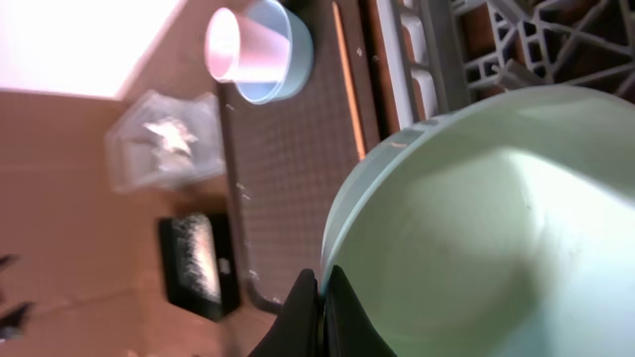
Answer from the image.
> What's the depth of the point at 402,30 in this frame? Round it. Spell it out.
twenty centimetres
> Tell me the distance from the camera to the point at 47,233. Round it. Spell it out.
eighty-seven centimetres
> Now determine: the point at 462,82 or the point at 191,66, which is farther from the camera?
the point at 191,66
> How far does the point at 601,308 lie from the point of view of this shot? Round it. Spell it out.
twelve centimetres
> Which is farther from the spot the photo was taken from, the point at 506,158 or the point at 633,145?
the point at 506,158
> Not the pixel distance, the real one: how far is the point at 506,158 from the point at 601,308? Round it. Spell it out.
six centimetres
